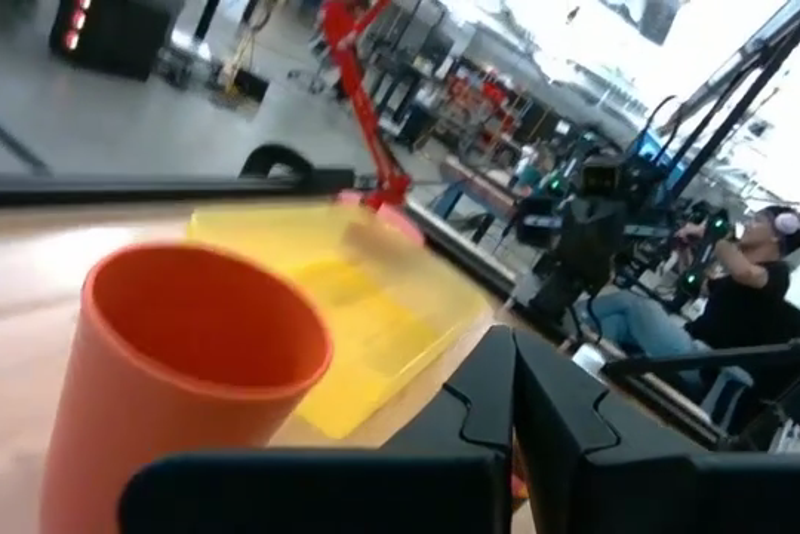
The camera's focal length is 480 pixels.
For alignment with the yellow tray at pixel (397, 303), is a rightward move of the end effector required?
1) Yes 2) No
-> 2
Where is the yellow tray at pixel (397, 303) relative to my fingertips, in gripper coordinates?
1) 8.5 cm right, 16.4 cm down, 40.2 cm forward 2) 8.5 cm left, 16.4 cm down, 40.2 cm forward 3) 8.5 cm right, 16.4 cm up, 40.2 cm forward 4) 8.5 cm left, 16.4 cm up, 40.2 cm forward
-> 2
